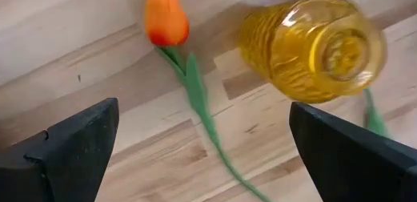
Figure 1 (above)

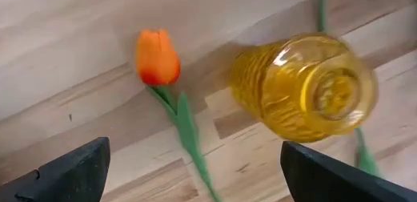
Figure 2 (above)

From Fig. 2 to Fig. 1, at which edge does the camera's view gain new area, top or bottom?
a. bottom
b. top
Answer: a. bottom
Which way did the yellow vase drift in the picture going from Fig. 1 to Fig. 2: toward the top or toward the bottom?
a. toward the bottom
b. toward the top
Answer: a. toward the bottom
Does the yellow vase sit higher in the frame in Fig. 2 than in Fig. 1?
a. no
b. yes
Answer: a. no
